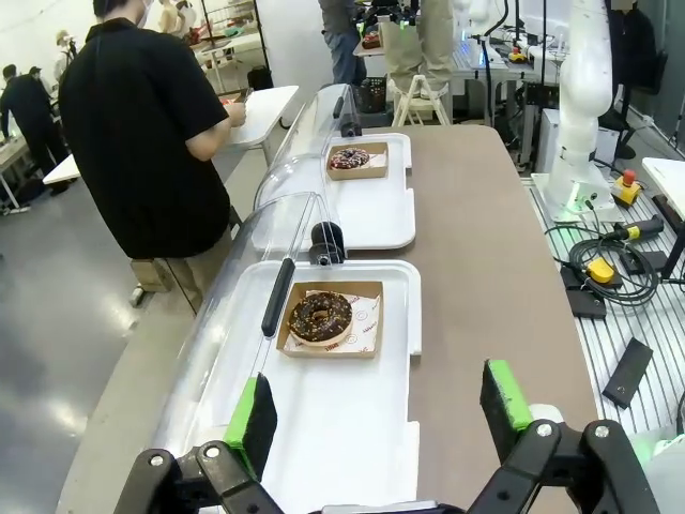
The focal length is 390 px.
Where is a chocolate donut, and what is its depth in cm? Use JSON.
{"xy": [319, 321], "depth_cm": 57.1}
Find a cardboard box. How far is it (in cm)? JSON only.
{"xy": [367, 289], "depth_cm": 61.2}
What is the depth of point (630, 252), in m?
0.868
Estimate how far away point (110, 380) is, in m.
1.456
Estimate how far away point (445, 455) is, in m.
0.418
